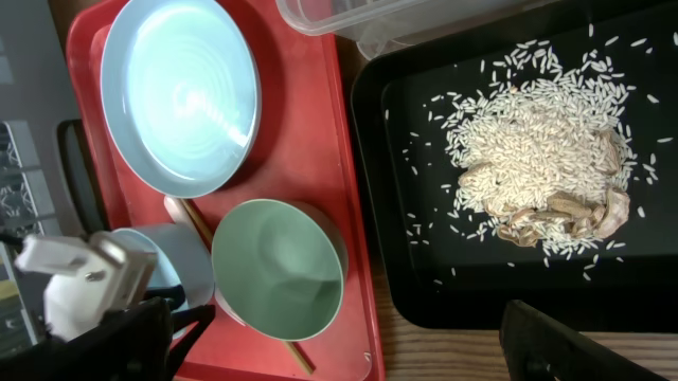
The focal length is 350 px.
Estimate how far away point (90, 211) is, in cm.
39.7
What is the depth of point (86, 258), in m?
0.212
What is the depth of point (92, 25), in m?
0.345
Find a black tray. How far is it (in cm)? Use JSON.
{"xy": [622, 302], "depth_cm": 21.6}
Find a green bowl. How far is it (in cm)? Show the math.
Location: (279, 248)
Endpoints: (270, 336), (286, 203)
Size in the image = √((286 − 270)² + (336 − 203)²) = 134 px
Actual size ≈ 11.2 cm
Depth = focal length × actual size / size in the image = 350 × 11.2 / 134 = 29.3 cm
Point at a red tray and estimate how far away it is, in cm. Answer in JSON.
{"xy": [298, 167], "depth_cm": 29.6}
